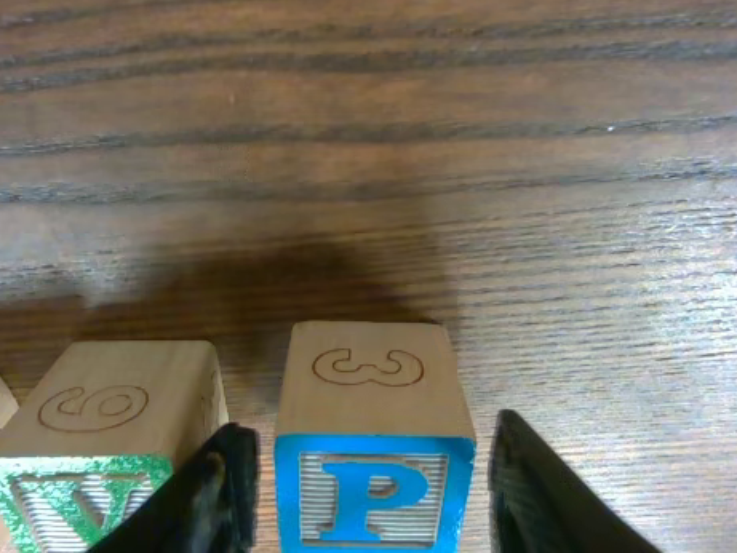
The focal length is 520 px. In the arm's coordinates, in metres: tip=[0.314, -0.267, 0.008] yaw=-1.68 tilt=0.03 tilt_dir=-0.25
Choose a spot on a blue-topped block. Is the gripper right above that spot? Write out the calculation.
Blue-topped block: at (374, 454)
Spot straight below the gripper: (350, 450)
Gap right in the picture: about 0.004 m
Gap up in the picture: about 0.013 m
Picture right, in the arm's axes = (cos(yaw), sin(yaw)) = (cos(-1.68), sin(-1.68)) = (-0.109, -0.994)
Picture up, in the arm's axes = (-sin(yaw), cos(yaw)) = (0.994, -0.109)
Move = gap right * picture right + gap up * picture up = 0.004 * (-0.109, -0.994) + 0.013 * (0.994, -0.109) = (0.012, -0.005) m
Goal = tip + move = (0.314, -0.267) + (0.012, -0.005) = (0.326, -0.272) m
Distance to move = sqrt(0.012^2 + (-0.005)^2) = 0.013 m
Lined up (within 0.02 m)? 0.013 < 0.02, so yes
